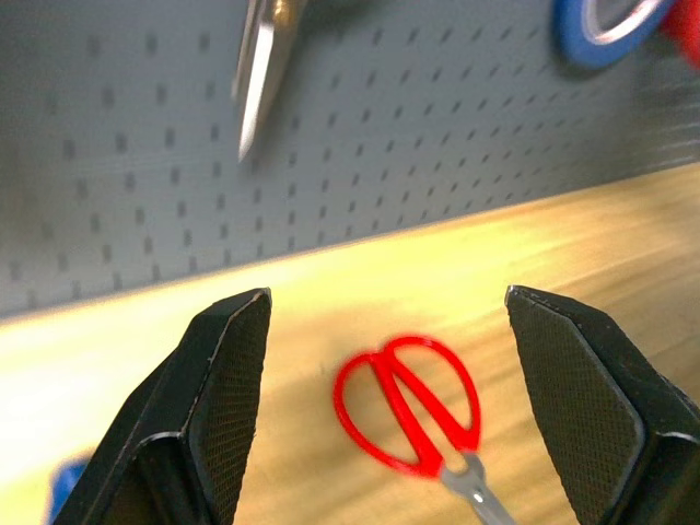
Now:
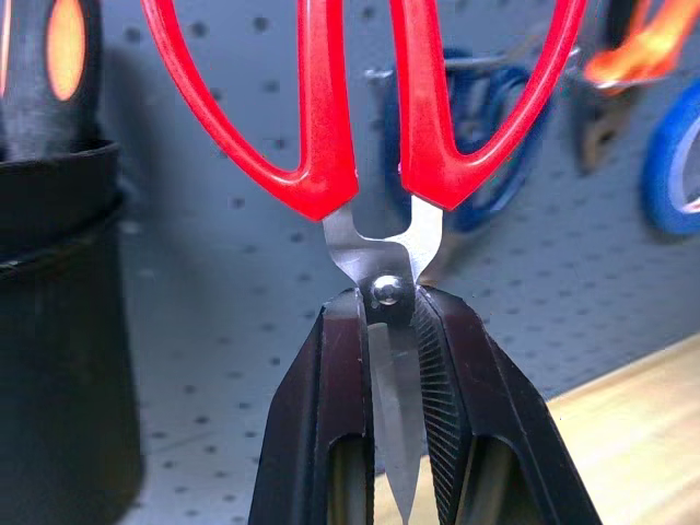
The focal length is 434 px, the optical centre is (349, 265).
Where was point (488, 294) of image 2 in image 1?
[390, 85]
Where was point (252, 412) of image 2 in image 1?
[107, 166]
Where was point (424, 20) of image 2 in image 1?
out of view
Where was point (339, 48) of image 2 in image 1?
out of view
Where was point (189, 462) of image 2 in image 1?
[32, 212]
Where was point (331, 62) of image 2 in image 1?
out of view
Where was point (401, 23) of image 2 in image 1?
out of view
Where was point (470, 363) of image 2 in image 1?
on the gripper
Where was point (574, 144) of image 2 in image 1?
out of view
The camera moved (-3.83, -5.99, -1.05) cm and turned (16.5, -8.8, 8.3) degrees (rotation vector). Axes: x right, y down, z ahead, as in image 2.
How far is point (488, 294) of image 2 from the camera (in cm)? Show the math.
Same point in image 1: (390, 85)
Lens distortion: small
Corrected for the turn = (390, 85) rotated by (-16.5, 8.8, -8.3) degrees = (437, 208)
Shift in y = 208 - 294 = -86 px
Pixels from centre = 208 - 265 = -57 px
Depth = (focal length × move down - pixels from centre × move ahead) / shift = (434 × (-5.99) - (-57) × (-1.05)) / (-86) = (-2599.66 - 59.85) / (-86) = -2659.51 / (-86) = 30.9 cm
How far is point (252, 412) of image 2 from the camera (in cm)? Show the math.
Same point in image 1: (107, 166)
Lens distortion: small
Corrected for the turn = (107, 166) rotated by (-16.5, 8.8, -8.3) degrees = (189, 323)
Shift in y = 323 - 412 = -89 px
Pixels from centre = 323 - 265 = 58 px
Depth = (focal length × move down - pixels from centre × move ahead) / shift = (434 × (-5.99) - 58 × (-1.05)) / (-89) = (-2599.66 - (-60.9)) / (-89) = -2538.76 / (-89) = 28.5 cm
